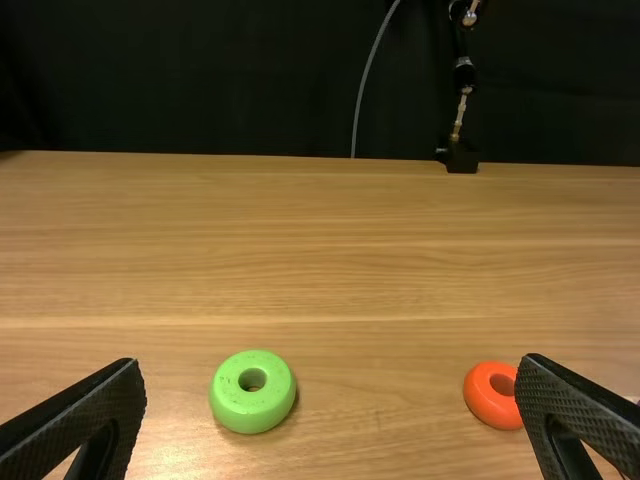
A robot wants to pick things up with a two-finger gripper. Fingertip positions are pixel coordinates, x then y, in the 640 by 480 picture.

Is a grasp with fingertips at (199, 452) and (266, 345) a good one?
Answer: Yes

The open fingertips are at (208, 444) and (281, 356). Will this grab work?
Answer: Yes

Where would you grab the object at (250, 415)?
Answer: [[192, 405], [311, 391]]

